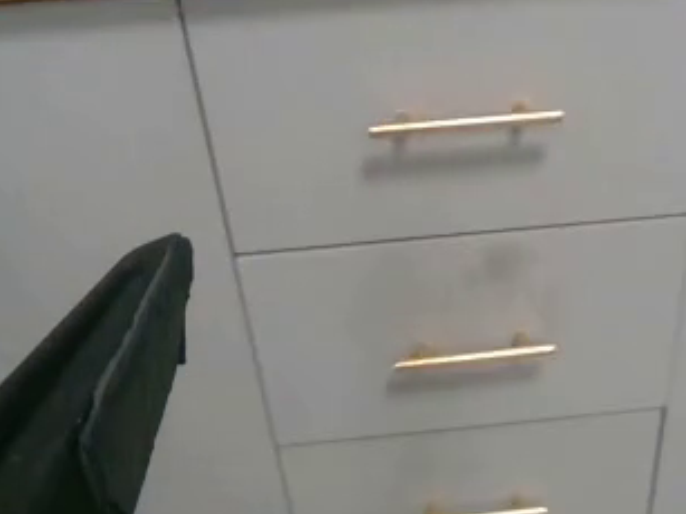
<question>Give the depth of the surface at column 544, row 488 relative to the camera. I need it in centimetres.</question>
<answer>It's 82.2cm away.</answer>
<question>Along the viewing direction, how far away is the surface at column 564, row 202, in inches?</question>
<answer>That's 25.1in.</answer>
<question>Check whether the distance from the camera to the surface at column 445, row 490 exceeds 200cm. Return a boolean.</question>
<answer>False</answer>
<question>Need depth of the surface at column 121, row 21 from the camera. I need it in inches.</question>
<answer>22.1in from the camera.</answer>
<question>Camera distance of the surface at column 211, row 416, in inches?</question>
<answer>It's roughly 29.8in from the lens.</answer>
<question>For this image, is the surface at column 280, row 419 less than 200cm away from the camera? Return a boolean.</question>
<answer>True</answer>
